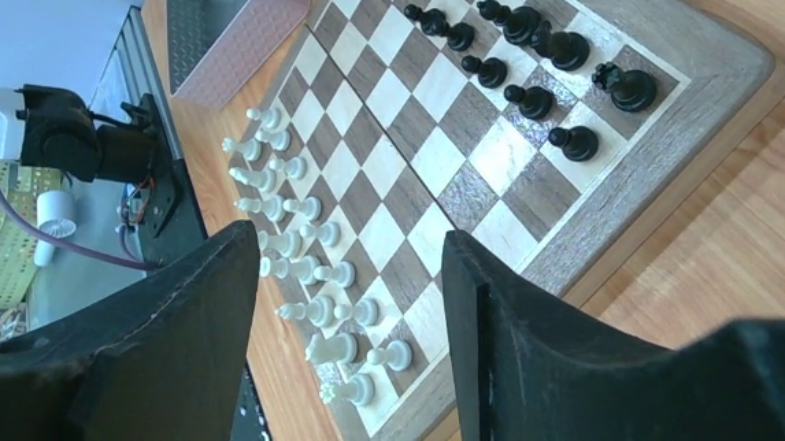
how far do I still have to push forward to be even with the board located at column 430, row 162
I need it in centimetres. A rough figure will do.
13cm along the approach axis.

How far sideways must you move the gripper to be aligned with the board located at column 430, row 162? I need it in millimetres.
It comes to 38mm to the right.

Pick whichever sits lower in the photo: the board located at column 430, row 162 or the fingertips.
The fingertips are lower in the photo.

